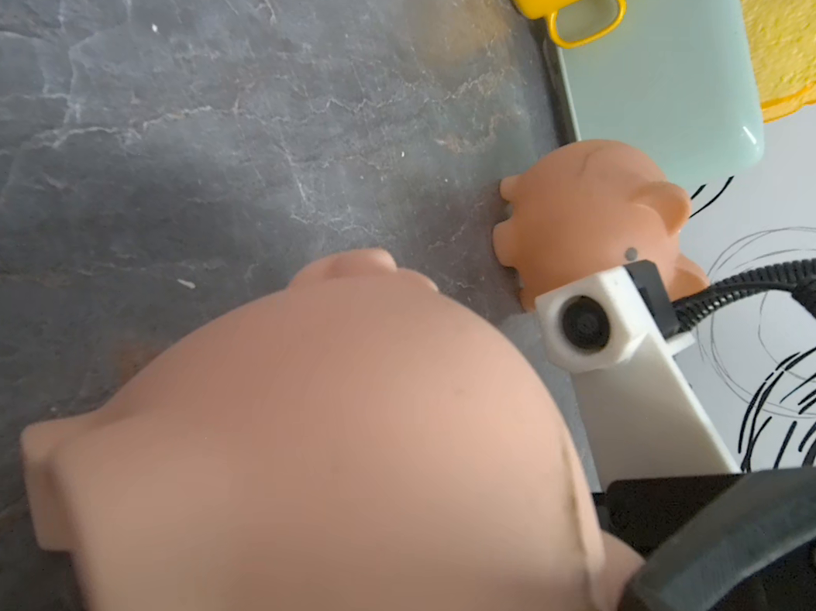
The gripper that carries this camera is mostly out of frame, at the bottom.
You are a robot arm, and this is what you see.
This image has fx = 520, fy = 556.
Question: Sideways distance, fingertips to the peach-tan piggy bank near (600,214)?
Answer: 0.132 m to the right

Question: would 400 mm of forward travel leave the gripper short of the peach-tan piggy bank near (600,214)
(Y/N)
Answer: N

